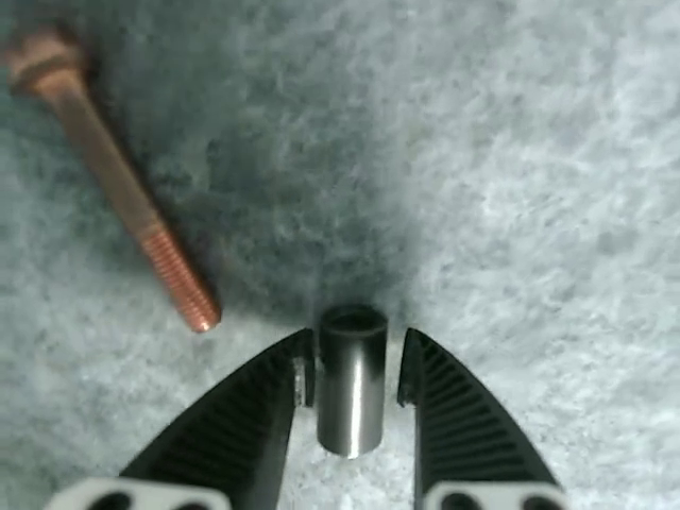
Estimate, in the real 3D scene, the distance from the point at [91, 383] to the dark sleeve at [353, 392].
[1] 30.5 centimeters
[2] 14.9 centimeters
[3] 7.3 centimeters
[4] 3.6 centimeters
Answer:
3
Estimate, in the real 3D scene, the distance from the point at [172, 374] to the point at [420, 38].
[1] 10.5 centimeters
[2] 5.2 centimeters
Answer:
1
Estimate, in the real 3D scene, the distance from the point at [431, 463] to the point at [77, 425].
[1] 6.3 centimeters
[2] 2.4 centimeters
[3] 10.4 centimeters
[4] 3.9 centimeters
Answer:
3
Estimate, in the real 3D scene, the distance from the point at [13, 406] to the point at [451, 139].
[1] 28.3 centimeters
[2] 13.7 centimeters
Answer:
2
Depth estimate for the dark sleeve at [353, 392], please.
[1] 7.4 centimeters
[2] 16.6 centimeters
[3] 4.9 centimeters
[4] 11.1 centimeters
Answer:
4
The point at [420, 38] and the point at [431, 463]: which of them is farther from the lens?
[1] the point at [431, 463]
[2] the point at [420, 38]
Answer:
2
